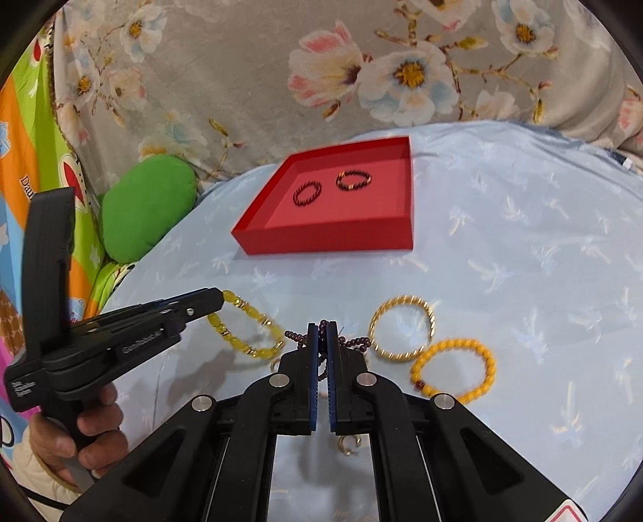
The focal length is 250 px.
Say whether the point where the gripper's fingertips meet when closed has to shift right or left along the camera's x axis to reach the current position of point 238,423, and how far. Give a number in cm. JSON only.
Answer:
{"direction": "left", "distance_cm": 2.4}

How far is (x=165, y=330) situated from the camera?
0.345ft

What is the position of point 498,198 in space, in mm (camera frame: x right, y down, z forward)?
(247, -102, 278)

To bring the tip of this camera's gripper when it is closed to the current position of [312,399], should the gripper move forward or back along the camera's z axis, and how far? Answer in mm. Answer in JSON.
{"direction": "back", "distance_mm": 57}

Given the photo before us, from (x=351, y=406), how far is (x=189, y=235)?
531 mm

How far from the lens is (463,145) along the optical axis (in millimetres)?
360

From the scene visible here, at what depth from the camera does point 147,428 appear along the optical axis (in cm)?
20.0

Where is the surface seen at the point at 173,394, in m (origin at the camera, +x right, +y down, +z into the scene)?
(-0.178, 0.147, 0.228)

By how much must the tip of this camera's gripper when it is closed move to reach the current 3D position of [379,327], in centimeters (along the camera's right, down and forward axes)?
(5.0, 1.5, 8.8)

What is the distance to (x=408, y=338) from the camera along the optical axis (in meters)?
0.201

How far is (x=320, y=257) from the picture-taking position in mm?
308

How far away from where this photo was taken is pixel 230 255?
1.238 ft

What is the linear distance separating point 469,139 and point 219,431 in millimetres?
516

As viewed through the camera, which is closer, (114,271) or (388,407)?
(388,407)

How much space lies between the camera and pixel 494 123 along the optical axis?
0.372 m

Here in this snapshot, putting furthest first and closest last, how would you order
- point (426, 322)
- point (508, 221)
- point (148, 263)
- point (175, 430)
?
point (148, 263)
point (508, 221)
point (426, 322)
point (175, 430)

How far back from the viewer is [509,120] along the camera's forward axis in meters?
0.385

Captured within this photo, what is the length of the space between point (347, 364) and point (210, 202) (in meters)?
0.582

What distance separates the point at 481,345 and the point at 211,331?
28.9 cm

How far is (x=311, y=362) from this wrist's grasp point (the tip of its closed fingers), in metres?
0.040

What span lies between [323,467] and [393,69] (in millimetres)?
630

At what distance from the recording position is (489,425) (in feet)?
0.409

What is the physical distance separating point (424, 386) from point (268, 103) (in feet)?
1.989

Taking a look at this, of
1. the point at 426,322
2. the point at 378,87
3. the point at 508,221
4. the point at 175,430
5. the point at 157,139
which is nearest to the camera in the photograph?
the point at 175,430

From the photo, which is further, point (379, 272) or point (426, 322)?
point (379, 272)

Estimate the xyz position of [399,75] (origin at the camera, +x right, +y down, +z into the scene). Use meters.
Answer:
(0.161, -0.410, 0.386)
